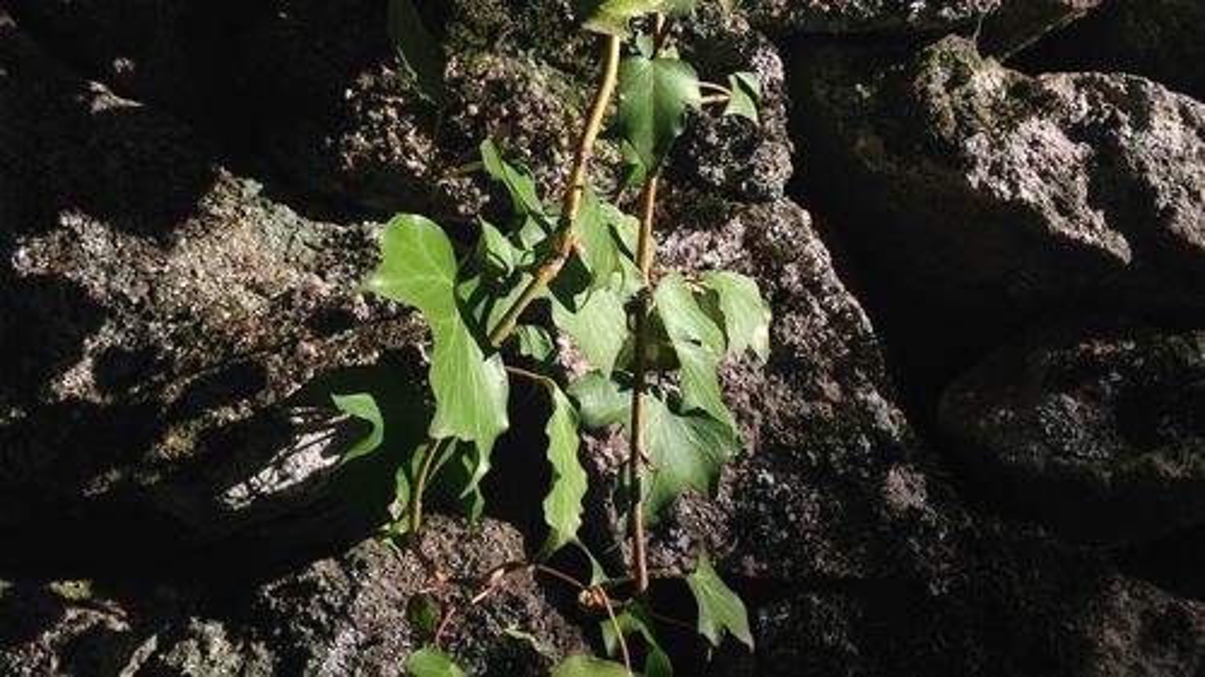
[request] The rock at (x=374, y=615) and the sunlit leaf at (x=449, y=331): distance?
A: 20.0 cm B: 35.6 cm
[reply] A: 20.0 cm
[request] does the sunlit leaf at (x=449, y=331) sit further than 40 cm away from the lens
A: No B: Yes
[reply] B: Yes
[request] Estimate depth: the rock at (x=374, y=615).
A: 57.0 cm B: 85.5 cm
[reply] B: 85.5 cm
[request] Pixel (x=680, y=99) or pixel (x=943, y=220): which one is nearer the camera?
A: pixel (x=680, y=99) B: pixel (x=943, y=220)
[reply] A: pixel (x=680, y=99)
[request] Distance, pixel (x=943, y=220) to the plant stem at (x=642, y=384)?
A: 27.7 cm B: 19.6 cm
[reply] B: 19.6 cm
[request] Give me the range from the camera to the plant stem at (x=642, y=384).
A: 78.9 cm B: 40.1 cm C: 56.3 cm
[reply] A: 78.9 cm
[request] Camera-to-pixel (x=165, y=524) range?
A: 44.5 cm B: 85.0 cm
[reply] B: 85.0 cm
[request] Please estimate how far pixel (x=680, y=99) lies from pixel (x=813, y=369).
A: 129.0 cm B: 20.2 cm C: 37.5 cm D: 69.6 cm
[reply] B: 20.2 cm
